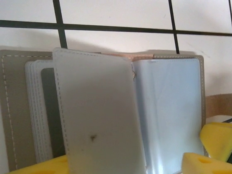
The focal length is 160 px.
1. Fingertips to the dark grey card near (49, 112): how far? Tell me briefly.
The dark grey card near (49, 112) is 5.5 centimetres away.
